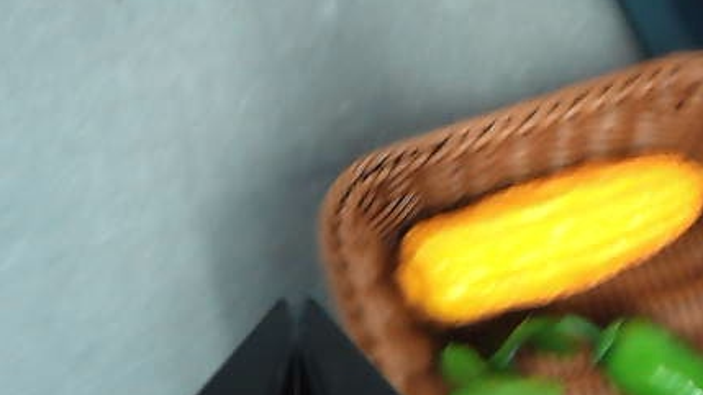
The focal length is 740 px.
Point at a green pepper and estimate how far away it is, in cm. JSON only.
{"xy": [648, 361], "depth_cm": 28.8}
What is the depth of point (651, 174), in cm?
30.9
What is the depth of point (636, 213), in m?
0.302
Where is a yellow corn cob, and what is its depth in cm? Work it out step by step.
Location: (544, 238)
Edge pixels: (538, 179), (577, 290)
Size in the image = sqrt((577 - 538)^2 + (290 - 179)^2) = 118 px
Physical size ≈ 4.8 cm
Depth = focal length * physical size / size in the image = 740 * 4.8 / 118 = 30.1 cm
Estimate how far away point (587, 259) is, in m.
0.299
